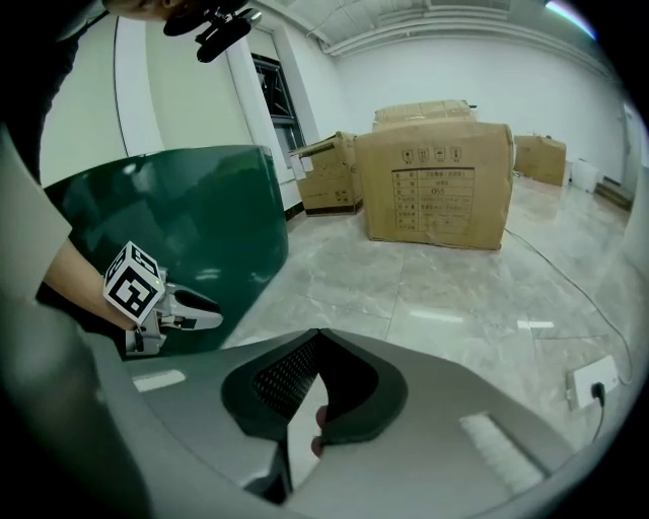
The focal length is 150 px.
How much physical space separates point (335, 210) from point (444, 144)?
82.9cm

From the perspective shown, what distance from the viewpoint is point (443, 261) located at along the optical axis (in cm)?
46.4

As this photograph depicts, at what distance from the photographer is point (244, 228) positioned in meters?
0.477

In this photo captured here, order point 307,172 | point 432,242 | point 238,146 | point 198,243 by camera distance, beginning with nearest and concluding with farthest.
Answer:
point 198,243, point 238,146, point 432,242, point 307,172

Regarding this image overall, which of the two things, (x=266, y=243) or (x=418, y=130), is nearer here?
(x=418, y=130)

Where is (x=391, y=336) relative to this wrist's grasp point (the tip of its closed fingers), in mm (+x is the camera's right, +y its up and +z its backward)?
(177, -139, -224)

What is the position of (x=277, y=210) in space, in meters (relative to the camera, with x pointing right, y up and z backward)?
(-0.192, 0.202, -0.633)

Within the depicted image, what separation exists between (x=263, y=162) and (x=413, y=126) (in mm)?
530

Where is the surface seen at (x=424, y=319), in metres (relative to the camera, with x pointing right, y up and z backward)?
(0.261, -0.160, -0.332)

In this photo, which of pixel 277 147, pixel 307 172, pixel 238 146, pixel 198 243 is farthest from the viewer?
pixel 277 147

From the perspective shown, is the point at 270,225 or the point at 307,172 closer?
the point at 270,225

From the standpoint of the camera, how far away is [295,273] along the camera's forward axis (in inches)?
25.75

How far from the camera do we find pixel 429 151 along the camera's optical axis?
36.4 centimetres

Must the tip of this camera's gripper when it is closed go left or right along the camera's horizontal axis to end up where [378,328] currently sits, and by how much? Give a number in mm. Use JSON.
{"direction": "right", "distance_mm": 152}

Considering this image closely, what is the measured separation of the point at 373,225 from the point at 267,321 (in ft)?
1.857

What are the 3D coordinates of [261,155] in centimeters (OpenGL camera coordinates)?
(-22.4, 37.5, -48.6)

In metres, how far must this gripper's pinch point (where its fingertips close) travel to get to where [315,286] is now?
0.451

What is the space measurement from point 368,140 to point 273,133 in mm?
1061

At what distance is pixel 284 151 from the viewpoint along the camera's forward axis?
163.7cm

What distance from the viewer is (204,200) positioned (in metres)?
0.325

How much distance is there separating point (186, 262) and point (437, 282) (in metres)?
0.701

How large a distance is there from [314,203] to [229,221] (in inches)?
33.24

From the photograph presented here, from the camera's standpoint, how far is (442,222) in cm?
47.0

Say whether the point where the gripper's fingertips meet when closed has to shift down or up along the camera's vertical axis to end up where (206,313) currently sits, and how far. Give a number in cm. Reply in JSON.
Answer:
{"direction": "down", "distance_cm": 4.2}

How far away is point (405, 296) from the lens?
0.409 m

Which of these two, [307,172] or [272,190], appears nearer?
[272,190]

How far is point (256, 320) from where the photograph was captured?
48.5 cm
